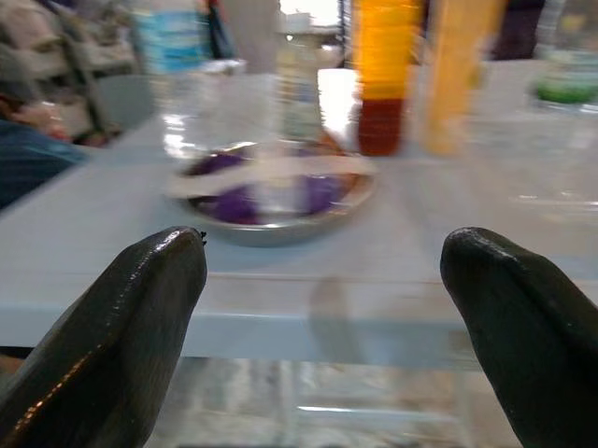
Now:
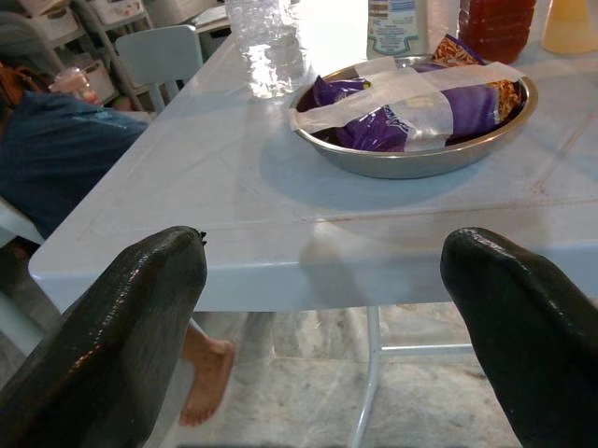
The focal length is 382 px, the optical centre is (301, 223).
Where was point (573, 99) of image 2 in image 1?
[418, 194]
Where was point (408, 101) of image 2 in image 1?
[270, 180]
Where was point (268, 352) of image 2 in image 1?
[193, 403]
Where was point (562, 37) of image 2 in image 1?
[433, 140]
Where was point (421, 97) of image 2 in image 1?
[278, 179]
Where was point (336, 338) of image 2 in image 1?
[264, 394]
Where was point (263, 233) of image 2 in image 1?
hidden
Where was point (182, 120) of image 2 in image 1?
[103, 169]
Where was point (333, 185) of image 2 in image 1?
hidden
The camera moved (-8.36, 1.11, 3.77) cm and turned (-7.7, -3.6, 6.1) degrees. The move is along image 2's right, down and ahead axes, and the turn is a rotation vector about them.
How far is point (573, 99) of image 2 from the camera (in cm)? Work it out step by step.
In image 1: (418, 194)
Lens distortion: small
Without the rotation = (418, 194) rotated by (7.7, 3.6, -6.1) degrees = (441, 126)
Parallax in x = 441 - 573 = -132 px
Pixels from centre = 441 - 301 = 140 px
Depth = (focal length * move right - pixels from centre * move ahead) / parallax = (382 * (-8.36) - 140 * 3.77) / (-132) = (-3193.52 - 527.8) / (-132) = -3721.32 / (-132) = 28.2 cm
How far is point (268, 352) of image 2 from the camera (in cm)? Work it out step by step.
In image 1: (193, 403)
Lens distortion: small
Without the rotation = (193, 403) rotated by (7.7, 3.6, -6.1) degrees = (239, 350)
Parallax in x = 239 - 268 = -29 px
Pixels from centre = 239 - 301 = -62 px
Depth = (focal length * move right - pixels from centre * move ahead) / parallax = (382 * (-8.36) - (-62) * 3.77) / (-29) = (-3193.52 - (-233.74)) / (-29) = -2959.78 / (-29) = 102.1 cm
